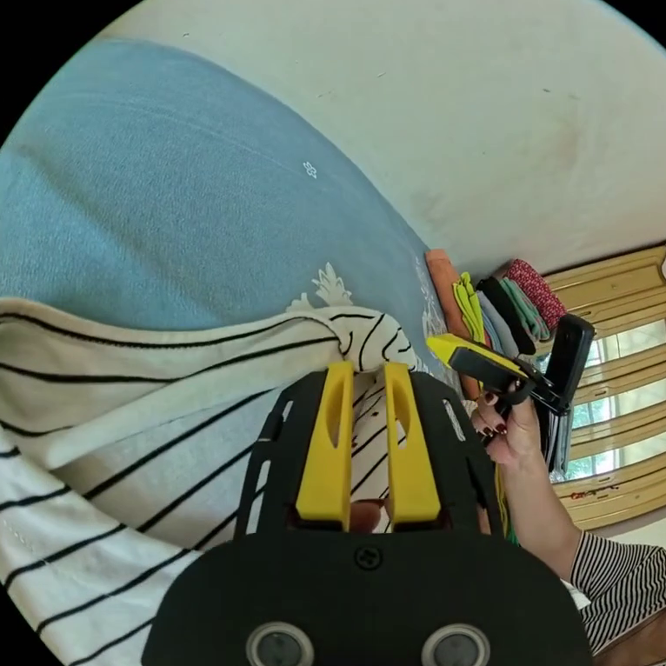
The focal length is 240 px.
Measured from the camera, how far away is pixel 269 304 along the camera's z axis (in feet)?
0.616

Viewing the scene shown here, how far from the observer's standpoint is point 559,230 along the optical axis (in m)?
0.756

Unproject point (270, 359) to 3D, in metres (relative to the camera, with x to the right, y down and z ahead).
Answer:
(-0.040, 0.016, 0.153)

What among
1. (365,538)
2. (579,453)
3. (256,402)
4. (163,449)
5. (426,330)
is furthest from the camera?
(579,453)

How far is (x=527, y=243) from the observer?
0.889 metres

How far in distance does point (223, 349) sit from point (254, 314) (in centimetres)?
4.5

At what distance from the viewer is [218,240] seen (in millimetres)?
162

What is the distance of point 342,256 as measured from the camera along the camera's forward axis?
0.988 ft

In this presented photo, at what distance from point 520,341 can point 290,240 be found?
117.6 centimetres

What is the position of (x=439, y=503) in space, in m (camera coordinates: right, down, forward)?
(0.029, 0.048, 0.053)

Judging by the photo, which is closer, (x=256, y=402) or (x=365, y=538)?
(x=365, y=538)

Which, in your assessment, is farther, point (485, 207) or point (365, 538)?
point (485, 207)

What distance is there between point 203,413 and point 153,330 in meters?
0.052

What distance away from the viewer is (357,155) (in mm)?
443

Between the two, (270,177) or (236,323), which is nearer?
(236,323)

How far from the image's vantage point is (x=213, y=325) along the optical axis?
142mm

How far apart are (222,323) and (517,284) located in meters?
1.321

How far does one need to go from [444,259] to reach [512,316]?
578 millimetres

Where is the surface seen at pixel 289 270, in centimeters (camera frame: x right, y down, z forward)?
(-3.9, -5.6, 21.6)

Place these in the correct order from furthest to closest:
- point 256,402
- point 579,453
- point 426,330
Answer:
point 579,453
point 426,330
point 256,402

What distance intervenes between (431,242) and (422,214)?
7.55 inches

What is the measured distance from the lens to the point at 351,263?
31.7 cm

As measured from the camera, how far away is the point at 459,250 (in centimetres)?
92.8
